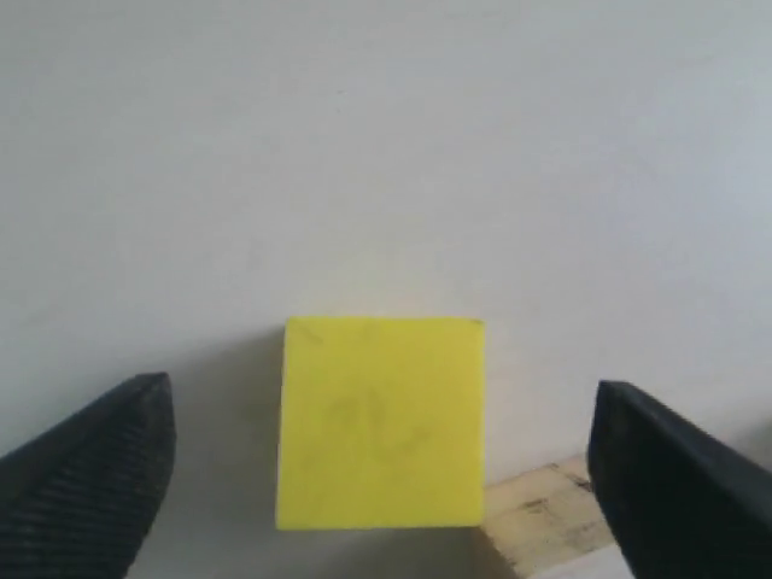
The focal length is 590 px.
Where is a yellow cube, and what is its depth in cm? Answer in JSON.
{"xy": [381, 445], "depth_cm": 17.1}
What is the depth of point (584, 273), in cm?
24.6
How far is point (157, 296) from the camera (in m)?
0.228
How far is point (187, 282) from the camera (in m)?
0.230
